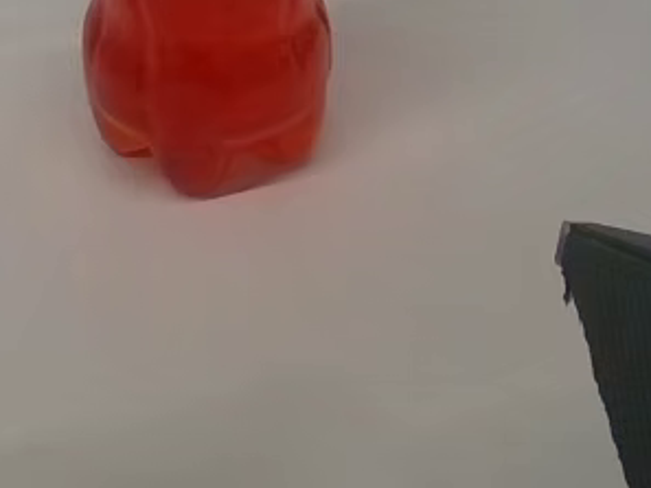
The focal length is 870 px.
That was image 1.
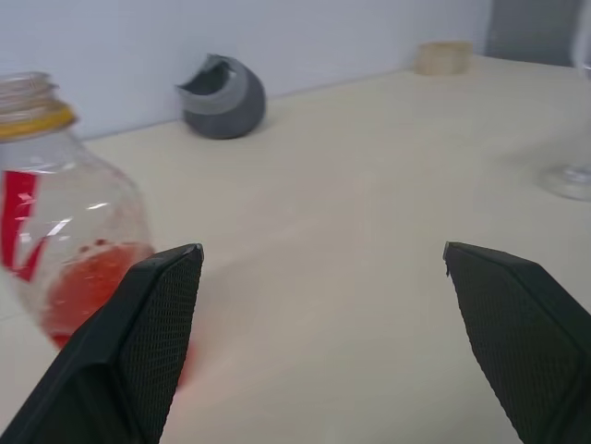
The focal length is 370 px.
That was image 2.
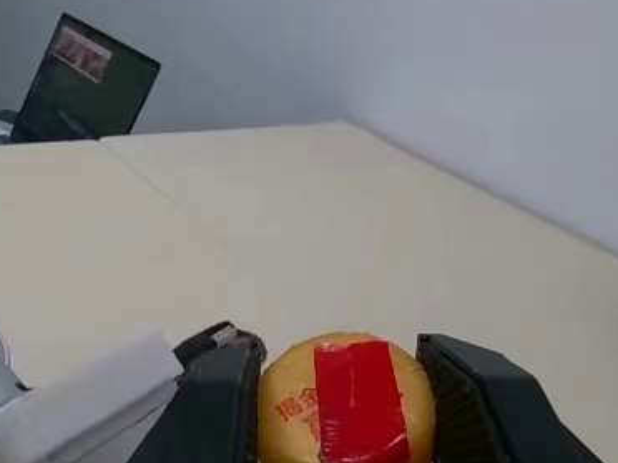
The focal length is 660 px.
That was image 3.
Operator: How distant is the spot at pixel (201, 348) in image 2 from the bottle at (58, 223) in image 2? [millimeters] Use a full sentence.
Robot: Taking depth into account, the bottle at (58, 223) in image 2 and the spot at pixel (201, 348) in image 2 are 121 mm apart.
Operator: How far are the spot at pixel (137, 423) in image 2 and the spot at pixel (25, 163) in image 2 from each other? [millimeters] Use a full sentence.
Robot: Measured in 3D, the distance from the spot at pixel (137, 423) in image 2 to the spot at pixel (25, 163) in image 2 is 110 mm.
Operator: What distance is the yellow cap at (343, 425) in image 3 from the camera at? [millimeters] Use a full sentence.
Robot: Looking through the camera, the yellow cap at (343, 425) in image 3 is about 82 mm away.
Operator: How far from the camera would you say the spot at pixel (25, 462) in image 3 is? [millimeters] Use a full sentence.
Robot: The distance from the camera to the spot at pixel (25, 462) in image 3 comes out to 123 mm.
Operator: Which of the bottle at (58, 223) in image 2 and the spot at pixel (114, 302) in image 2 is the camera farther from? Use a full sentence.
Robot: When the bottle at (58, 223) in image 2 and the spot at pixel (114, 302) in image 2 are compared by camera distance, the farther is the bottle at (58, 223) in image 2.
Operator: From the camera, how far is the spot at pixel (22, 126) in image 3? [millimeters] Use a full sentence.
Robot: The distance from the camera to the spot at pixel (22, 126) in image 3 comes out to 1085 mm.
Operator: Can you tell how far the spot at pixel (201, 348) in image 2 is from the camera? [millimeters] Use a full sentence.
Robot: The camera is separated from the spot at pixel (201, 348) in image 2 by 223 mm.
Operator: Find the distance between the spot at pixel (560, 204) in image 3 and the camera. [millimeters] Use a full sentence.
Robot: The range from the camera to the spot at pixel (560, 204) in image 3 is 765 mm.
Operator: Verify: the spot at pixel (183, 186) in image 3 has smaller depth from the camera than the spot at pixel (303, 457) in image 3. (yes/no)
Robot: No.
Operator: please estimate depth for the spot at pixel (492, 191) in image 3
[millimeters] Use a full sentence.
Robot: Measured from the camera, the spot at pixel (492, 191) in image 3 is 834 mm away.
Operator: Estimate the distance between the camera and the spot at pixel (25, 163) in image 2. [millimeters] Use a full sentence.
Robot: The distance from the camera to the spot at pixel (25, 163) in image 2 is 128 mm.
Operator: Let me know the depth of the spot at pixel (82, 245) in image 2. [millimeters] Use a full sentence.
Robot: The image puts the spot at pixel (82, 245) in image 2 at a depth of 141 mm.
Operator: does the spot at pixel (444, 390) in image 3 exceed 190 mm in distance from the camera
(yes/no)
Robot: No.
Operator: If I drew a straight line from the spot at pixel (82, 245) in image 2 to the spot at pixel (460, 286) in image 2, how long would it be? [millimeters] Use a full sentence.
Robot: From the spot at pixel (82, 245) in image 2 to the spot at pixel (460, 286) in image 2 it is 134 mm.
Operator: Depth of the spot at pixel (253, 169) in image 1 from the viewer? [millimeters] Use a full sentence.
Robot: The camera sees the spot at pixel (253, 169) in image 1 at a depth of 214 mm.
